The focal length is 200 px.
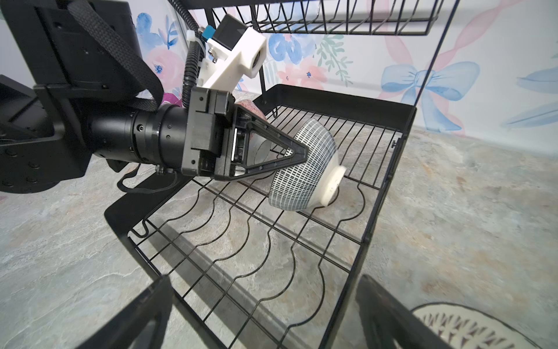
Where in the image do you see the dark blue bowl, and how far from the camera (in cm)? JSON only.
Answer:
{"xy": [304, 173], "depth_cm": 20.0}

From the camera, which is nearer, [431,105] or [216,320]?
[216,320]

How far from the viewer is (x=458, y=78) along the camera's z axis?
34.4cm

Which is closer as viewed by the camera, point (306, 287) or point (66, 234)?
point (306, 287)

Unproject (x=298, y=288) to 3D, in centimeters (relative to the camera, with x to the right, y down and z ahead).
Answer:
(3.7, 12.5, 22.9)

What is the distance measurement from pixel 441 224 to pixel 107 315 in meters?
0.45

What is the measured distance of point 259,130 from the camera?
0.19m

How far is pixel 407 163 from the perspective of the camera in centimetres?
34.3

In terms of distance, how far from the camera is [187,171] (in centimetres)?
15.3

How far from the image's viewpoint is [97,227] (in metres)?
0.34

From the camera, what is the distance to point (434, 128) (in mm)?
406

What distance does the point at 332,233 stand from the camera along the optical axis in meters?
0.27

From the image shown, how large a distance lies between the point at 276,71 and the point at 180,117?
0.46 metres

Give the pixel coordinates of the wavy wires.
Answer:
(250, 229)

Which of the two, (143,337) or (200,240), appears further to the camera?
(200,240)

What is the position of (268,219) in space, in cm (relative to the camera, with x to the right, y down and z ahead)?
(0.3, 6.3, 29.6)

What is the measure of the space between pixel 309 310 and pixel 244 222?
0.14 metres

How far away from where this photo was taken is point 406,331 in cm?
6.8

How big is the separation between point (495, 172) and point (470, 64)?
0.17 meters
